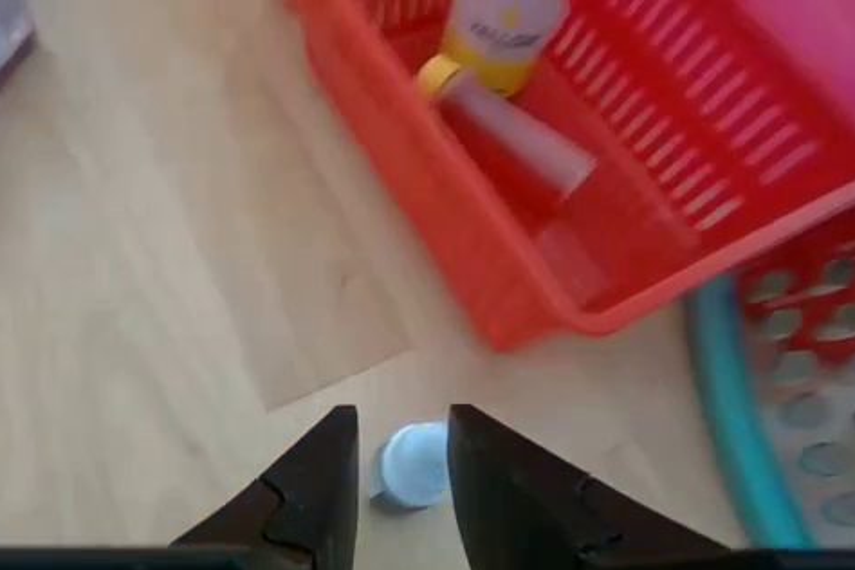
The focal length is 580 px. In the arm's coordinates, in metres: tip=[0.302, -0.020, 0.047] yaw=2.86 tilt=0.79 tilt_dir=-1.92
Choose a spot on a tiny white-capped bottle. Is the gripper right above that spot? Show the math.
Tiny white-capped bottle: at (412, 468)
Spot straight below the gripper: (377, 463)
Error right in the image ~ 0.009 m
Error up in the image ~ -0.001 m
Image right, in the arm's axes = (cos(yaw), sin(yaw)) = (cos(2.86), sin(2.86)) = (-0.961, 0.278)
Image up, in the arm's axes = (-sin(yaw), cos(yaw)) = (-0.278, -0.961)
Move = error right * image right + error up * image up = 0.009 * (-0.961, 0.278) + (-0.001) * (-0.278, -0.961) = (-0.008, 0.003) m
New position = tip + move = (0.302, -0.020) + (-0.008, 0.003) = (0.294, -0.017) m
Length of the move = sqrt((-0.008)**2 + 0.003**2) = 0.009 m
Lined up (within 0.02 m)? 0.009 < 0.02, so yes
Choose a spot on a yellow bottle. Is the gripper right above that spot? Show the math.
Yellow bottle: at (495, 38)
Spot straight below the gripper: (377, 463)
Error right in the image ~ 0.038 m
Error up in the image ~ 0.132 m
Image right, in the arm's axes = (cos(yaw), sin(yaw)) = (cos(2.86), sin(2.86)) = (-0.961, 0.278)
Image up, in the arm's axes = (-sin(yaw), cos(yaw)) = (-0.278, -0.961)
Move = error right * image right + error up * image up = 0.038 * (-0.961, 0.278) + 0.132 * (-0.278, -0.961) = (-0.073, -0.116) m
New position = tip + move = (0.302, -0.020) + (-0.073, -0.116) = (0.229, -0.136) m
Length of the move = sqrt((-0.073)**2 + (-0.116)**2) = 0.137 m
Lined up (within 0.02 m)? 0.137 >= 0.02, so no
